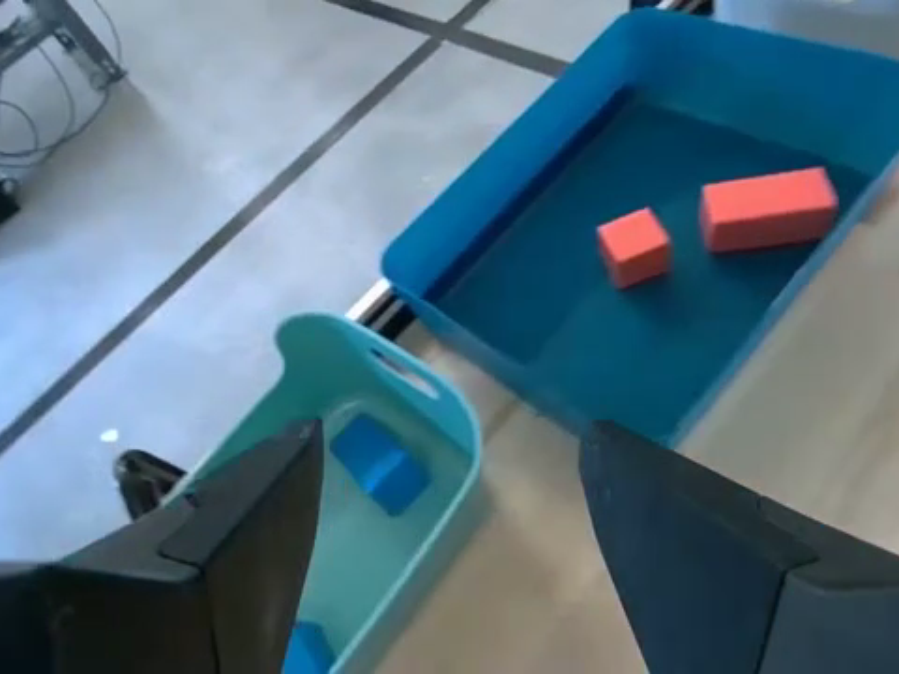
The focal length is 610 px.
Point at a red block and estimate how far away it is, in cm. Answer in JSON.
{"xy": [765, 212], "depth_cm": 32.7}
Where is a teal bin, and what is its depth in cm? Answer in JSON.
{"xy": [353, 377], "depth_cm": 36.5}
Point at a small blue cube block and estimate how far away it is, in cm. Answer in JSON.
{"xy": [311, 639], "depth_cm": 30.4}
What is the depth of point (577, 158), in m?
0.424
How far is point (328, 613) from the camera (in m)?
0.320
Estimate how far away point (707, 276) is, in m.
0.350
